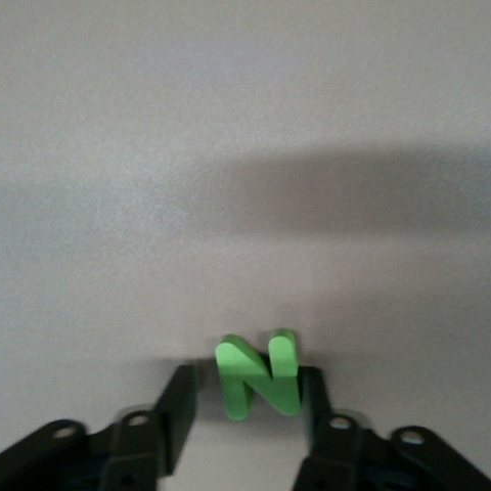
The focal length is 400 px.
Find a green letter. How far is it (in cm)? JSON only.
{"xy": [242, 368], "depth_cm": 14.9}
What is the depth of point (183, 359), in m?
0.16
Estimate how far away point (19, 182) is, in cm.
15.4
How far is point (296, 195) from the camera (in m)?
0.14
